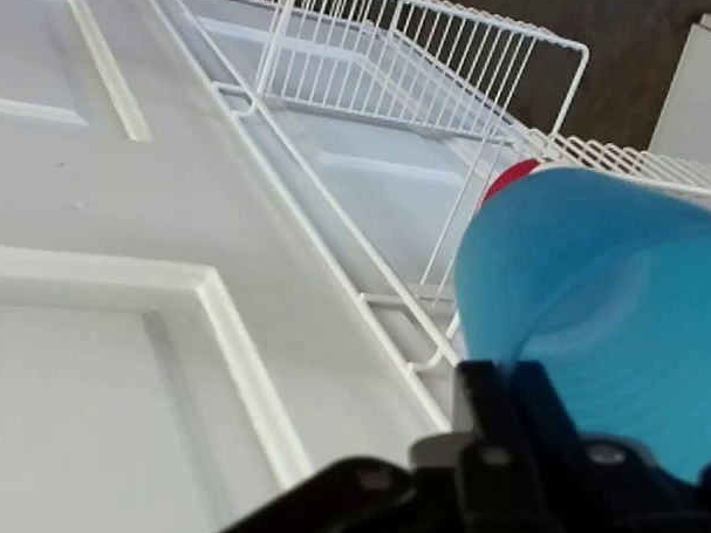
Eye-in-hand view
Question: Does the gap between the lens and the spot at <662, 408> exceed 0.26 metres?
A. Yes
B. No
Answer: B

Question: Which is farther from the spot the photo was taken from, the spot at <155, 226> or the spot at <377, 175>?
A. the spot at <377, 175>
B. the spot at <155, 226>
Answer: A

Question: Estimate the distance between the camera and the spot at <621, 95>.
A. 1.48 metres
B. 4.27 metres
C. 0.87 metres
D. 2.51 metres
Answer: A

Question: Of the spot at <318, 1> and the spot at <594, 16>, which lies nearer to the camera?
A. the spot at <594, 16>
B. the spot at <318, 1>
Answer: B

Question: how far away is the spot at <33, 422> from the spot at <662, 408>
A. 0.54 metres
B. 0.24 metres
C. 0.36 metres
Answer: B

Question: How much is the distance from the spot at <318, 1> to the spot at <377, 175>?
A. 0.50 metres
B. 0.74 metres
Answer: A

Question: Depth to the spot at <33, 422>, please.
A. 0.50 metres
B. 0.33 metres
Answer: B

